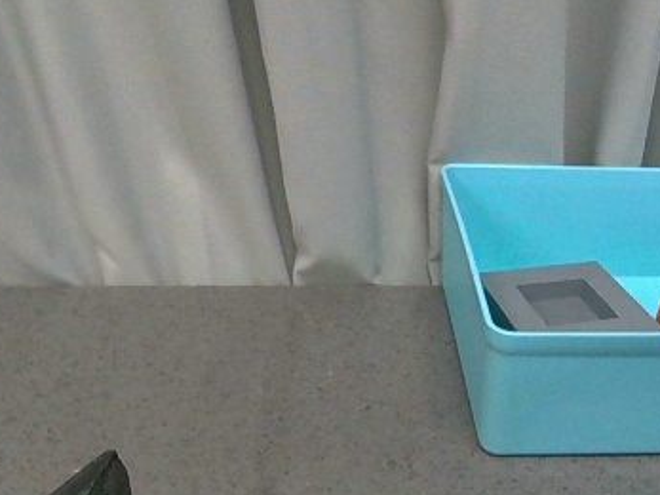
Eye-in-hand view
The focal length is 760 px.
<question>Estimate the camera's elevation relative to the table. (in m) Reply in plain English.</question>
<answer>The lens's height over the table is 0.337 meters.</answer>
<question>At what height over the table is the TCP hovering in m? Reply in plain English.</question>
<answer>The fingertips are 0.265 meters off the table.</answer>
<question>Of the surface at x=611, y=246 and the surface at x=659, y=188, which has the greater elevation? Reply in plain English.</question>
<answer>The one that's higher is the surface at x=659, y=188.</answer>
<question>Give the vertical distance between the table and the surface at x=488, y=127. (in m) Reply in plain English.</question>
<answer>Measured up from the table, the surface at x=488, y=127 is at 0.138 meters.</answer>
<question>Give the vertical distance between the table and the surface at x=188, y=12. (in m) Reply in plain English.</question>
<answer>Relative to the table, the height of the surface at x=188, y=12 is 0.223 meters.</answer>
